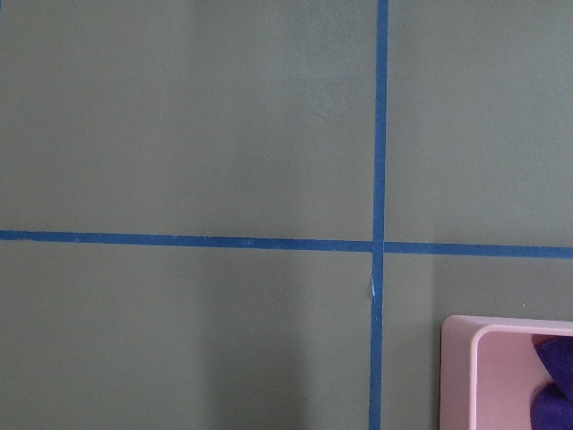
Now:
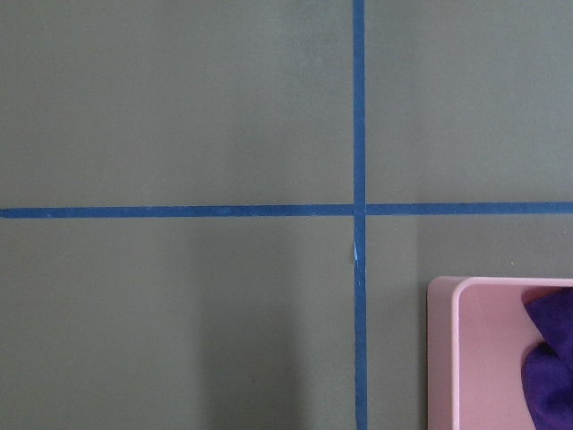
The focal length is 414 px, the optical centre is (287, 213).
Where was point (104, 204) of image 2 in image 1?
[131, 231]
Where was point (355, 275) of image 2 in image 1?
[372, 310]
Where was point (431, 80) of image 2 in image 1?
[449, 125]
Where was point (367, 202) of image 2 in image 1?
[385, 239]
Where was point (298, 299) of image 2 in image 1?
[316, 331]
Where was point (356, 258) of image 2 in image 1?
[374, 293]
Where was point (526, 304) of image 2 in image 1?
[537, 345]
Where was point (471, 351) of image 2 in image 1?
[482, 389]
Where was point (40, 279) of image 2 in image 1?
[65, 301]
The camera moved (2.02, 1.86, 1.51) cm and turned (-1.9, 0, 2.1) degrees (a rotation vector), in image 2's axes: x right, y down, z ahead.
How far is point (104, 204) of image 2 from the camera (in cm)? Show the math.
Same point in image 1: (131, 231)
Lens distortion: small
With the camera's turn undone = (131, 231) rotated by (1.9, 0, -2.1) degrees = (132, 223)
Parallax in x = 132 − 104 = 28 px
Pixels from centre = 132 − 287 = -155 px
Depth = (focal length × move right − pixels from centre × move ahead) / parallax = (414 × 2.02 − (-155) × 1.51) / 28 = (836.28 − (-234.05)) / 28 = 1070.33 / 28 = 38.2 cm
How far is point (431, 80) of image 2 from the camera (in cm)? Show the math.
Same point in image 1: (449, 125)
Lens distortion: small
With the camera's turn undone = (449, 125) rotated by (1.9, 0, -2.1) degrees = (447, 105)
Parallax in y = 105 − 80 = 25 px
Pixels from centre = 105 − 213 = -108 px
Depth = (focal length × move down − pixels from centre × move ahead) / parallax = (414 × 1.86 − (-108) × 1.51) / 25 = (770.04 − (-163.08)) / 25 = 933.12 / 25 = 37.3 cm
